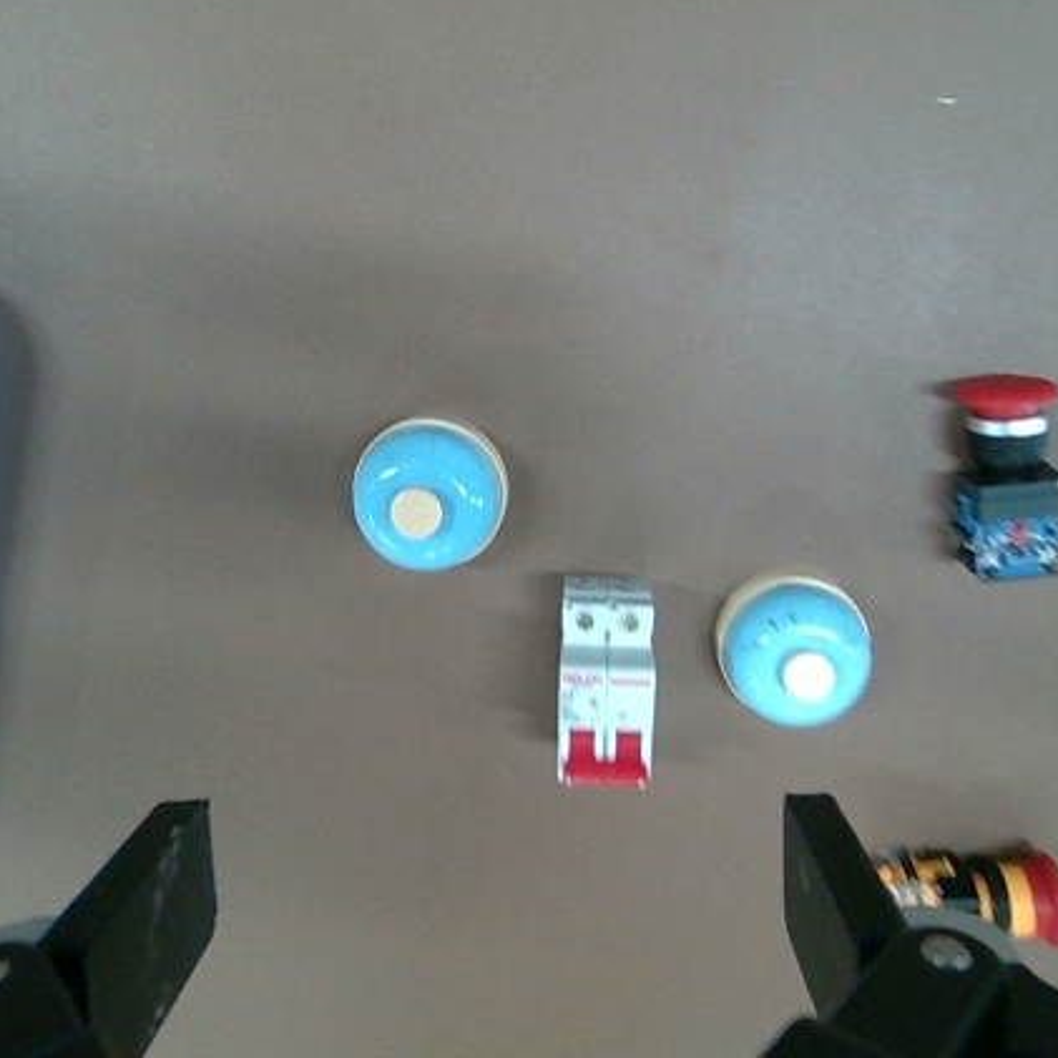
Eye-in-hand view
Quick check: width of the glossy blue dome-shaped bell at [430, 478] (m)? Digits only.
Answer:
0.060
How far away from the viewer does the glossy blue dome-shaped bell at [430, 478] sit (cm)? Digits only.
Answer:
37.5
